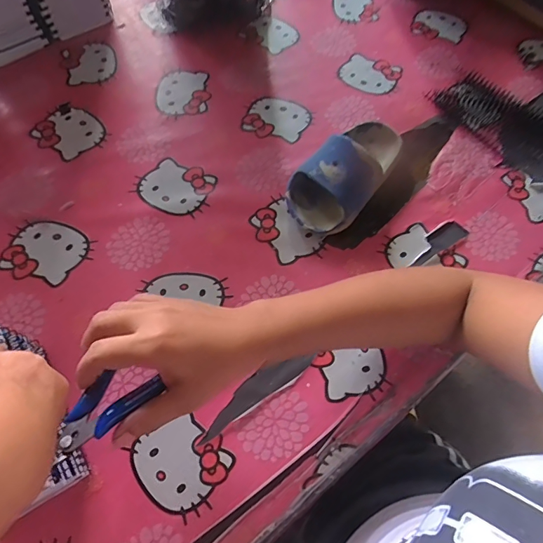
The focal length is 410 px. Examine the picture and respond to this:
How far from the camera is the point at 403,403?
385mm

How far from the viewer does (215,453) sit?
365 mm

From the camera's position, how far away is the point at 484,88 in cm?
56.9

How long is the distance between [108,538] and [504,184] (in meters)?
0.549

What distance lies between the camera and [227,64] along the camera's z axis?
0.581 metres

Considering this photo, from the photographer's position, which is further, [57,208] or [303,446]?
[57,208]

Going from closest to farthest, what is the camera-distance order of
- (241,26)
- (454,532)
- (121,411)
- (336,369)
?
(454,532), (121,411), (336,369), (241,26)

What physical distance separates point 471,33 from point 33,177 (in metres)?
0.655

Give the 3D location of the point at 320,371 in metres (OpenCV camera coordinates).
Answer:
(0.048, 0.096, 0.399)

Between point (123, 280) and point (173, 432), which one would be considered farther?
point (123, 280)

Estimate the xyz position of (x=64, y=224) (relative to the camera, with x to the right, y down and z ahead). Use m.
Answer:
(-0.229, -0.052, 0.457)

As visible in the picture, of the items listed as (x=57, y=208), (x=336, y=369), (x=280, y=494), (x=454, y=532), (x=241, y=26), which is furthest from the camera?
(x=241, y=26)

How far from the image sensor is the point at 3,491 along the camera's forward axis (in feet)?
0.498

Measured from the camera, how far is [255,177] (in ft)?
1.623

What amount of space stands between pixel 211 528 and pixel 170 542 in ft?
0.112

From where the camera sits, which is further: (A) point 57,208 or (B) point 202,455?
(A) point 57,208

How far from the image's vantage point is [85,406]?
289mm

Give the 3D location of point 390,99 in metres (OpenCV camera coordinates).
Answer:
(0.160, -0.232, 0.558)

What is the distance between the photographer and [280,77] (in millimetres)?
576

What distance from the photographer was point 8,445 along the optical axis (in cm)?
16.1

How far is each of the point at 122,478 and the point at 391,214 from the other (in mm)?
383

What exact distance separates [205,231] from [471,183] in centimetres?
32.3

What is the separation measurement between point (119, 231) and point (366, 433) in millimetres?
328
